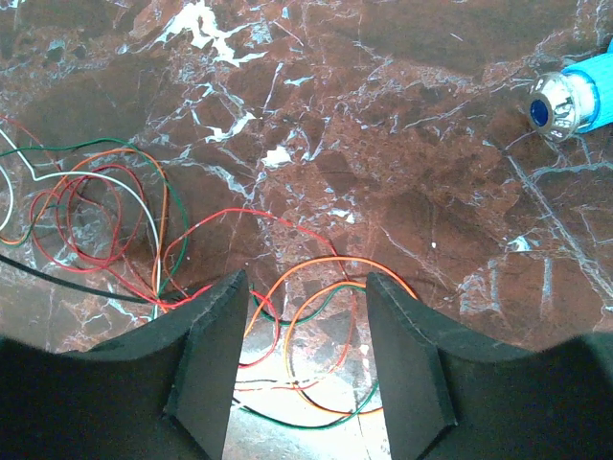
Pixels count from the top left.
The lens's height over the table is 25.5 cm.
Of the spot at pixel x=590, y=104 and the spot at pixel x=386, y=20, the spot at pixel x=590, y=104 is higher.
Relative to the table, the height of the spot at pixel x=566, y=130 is 3.1 cm.
